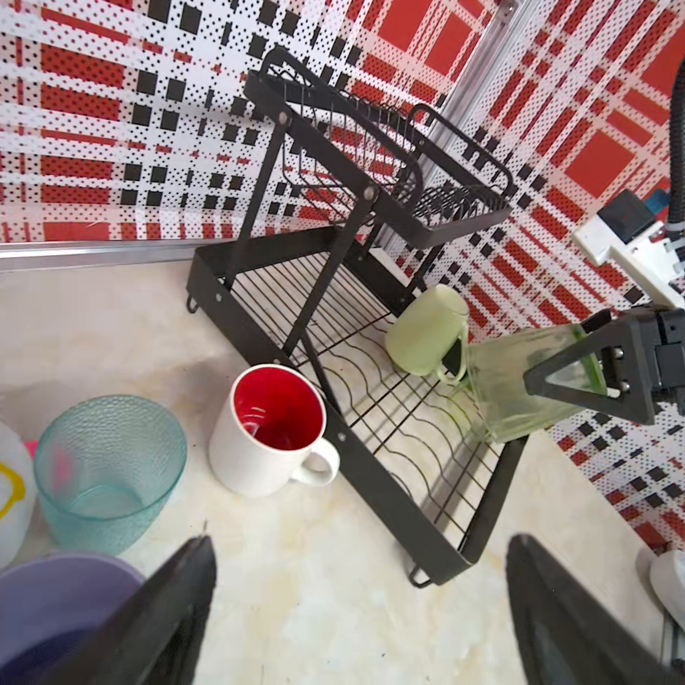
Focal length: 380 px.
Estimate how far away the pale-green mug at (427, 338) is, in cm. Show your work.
Real size ~ 12.3 cm
Opposite edges: (421, 376), (438, 285)
Size in the image = sqrt((438 - 421)**2 + (376 - 285)**2) = 93 px
Distance = focal length * real size / size in the image = 380 * 12.3 / 93 = 50.3 cm
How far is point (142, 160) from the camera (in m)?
0.46
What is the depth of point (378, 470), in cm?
35.2
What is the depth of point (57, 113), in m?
0.37
